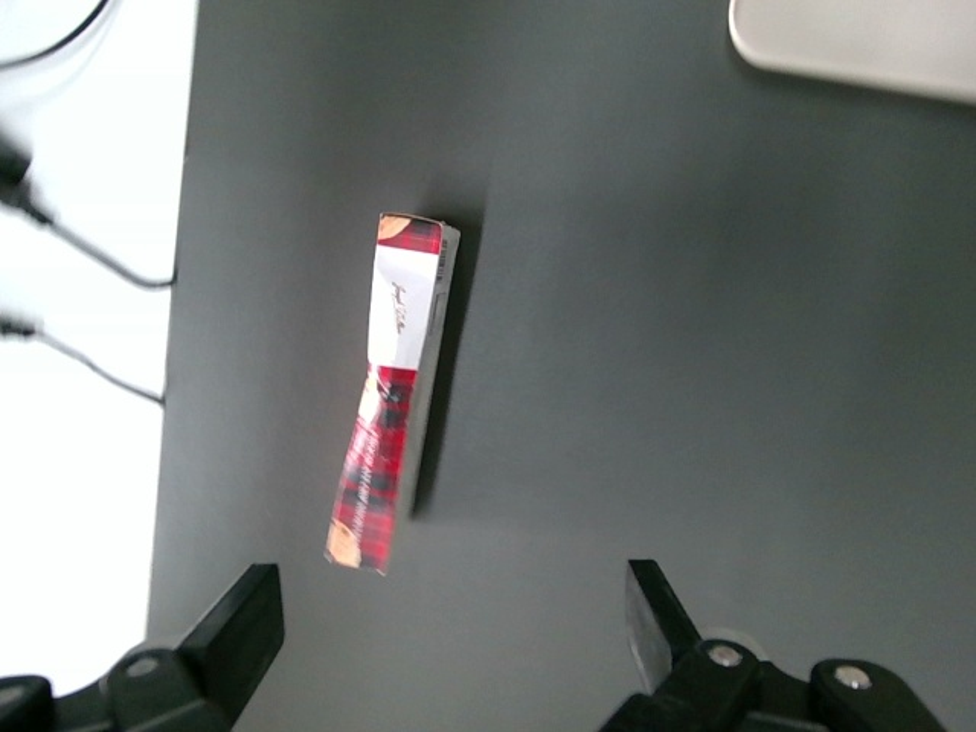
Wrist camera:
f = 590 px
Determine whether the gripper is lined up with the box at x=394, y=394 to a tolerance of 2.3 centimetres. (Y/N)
N.
